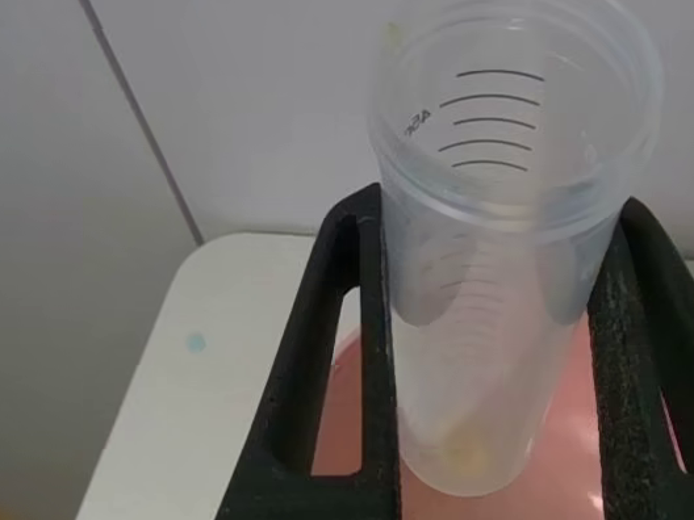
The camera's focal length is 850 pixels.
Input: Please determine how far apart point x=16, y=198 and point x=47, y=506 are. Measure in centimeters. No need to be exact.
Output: Close to 56cm.
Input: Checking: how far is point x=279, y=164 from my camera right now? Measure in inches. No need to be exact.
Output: About 14in.
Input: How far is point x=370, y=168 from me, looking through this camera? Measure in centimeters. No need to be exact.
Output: Its depth is about 35cm.
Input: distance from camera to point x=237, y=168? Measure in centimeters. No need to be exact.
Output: It's about 37cm away.
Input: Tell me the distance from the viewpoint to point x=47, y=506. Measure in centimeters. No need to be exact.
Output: The camera is 89cm from point x=47, y=506.
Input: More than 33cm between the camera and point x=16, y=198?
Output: Yes
